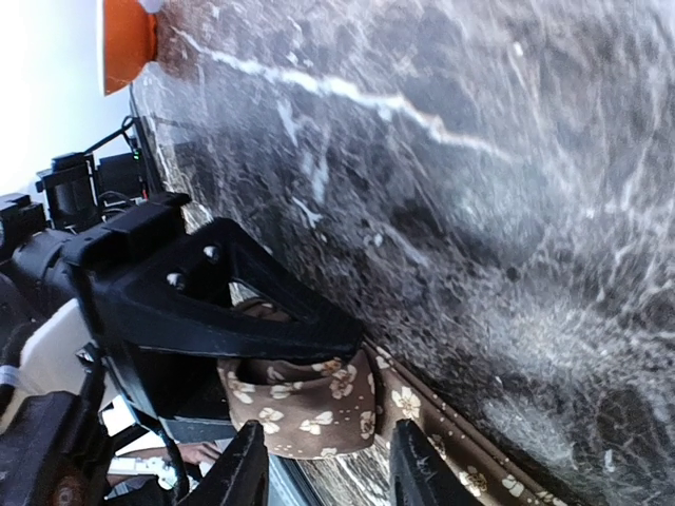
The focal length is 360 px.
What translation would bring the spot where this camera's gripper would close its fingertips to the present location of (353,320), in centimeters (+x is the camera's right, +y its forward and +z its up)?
(0.8, 2.7, 2.9)

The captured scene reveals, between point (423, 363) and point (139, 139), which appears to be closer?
point (423, 363)

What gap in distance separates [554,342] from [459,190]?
39mm

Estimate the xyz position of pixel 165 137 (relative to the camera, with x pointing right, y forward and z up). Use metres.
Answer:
(-0.161, 0.320, 0.115)

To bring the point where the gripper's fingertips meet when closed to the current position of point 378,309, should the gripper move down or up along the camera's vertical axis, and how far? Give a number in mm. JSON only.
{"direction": "up", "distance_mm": 35}

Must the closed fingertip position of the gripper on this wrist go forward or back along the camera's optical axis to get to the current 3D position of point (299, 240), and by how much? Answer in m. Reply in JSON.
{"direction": "forward", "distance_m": 0.049}

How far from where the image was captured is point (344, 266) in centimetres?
12.1

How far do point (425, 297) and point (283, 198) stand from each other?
0.249 ft

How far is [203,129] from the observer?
21.2cm

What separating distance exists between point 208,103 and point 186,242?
0.106 meters

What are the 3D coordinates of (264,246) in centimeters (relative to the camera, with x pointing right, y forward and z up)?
(-3.1, 17.2, 0.4)

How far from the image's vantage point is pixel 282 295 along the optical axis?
128 millimetres

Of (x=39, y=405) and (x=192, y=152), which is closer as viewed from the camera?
(x=39, y=405)

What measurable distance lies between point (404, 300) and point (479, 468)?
5.4 cm

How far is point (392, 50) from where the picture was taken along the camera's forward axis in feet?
0.258

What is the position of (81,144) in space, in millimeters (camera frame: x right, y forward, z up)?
(-463, 550, 205)

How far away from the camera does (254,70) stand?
13.8 centimetres

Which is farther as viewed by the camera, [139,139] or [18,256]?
[139,139]

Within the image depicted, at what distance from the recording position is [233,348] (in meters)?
0.106

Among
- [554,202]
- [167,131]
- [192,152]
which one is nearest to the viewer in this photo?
[554,202]

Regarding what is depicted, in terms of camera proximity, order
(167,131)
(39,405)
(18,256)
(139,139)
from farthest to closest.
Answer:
(139,139) → (167,131) → (18,256) → (39,405)

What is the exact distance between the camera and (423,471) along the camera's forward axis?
67 millimetres

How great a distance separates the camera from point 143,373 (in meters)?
0.120

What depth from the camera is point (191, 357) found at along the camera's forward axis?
5.78 inches

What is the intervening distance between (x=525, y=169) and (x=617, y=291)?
2.9 cm

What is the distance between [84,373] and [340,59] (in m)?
0.148

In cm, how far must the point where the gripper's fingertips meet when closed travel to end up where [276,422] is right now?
2.2
